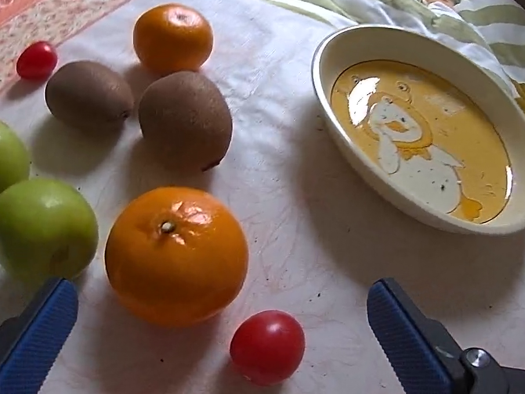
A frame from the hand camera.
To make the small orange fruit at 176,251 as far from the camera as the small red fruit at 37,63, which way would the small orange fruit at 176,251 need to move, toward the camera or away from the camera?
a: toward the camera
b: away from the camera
b

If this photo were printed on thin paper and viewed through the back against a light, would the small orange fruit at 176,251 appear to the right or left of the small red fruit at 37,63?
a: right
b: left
b

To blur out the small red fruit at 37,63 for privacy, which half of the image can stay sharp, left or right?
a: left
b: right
b

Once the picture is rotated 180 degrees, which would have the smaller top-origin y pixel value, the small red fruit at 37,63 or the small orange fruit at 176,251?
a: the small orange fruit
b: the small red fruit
a

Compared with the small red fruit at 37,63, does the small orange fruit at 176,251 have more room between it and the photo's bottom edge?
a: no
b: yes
a

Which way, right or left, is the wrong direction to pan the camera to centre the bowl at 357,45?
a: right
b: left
b

